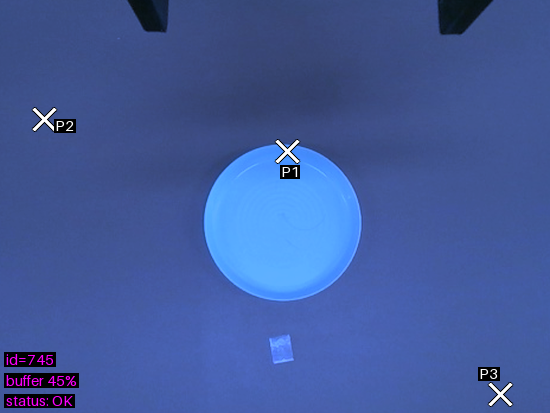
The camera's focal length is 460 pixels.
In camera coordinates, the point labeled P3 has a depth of 53.2 cm.
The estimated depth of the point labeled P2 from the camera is 57.4 cm.
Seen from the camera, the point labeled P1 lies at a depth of 55.9 cm.
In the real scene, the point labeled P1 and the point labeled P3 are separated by 37.6 cm, point to point.
